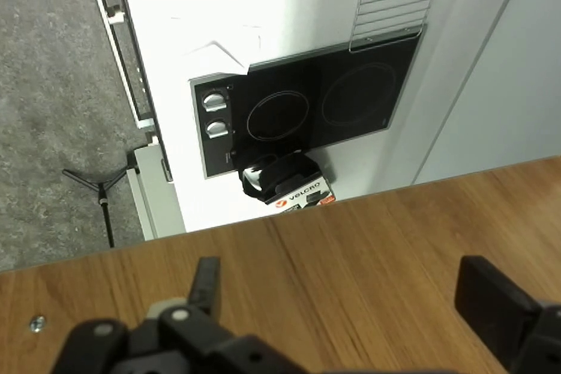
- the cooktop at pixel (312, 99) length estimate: 0.48 m
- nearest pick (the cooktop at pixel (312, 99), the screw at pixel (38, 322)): The screw
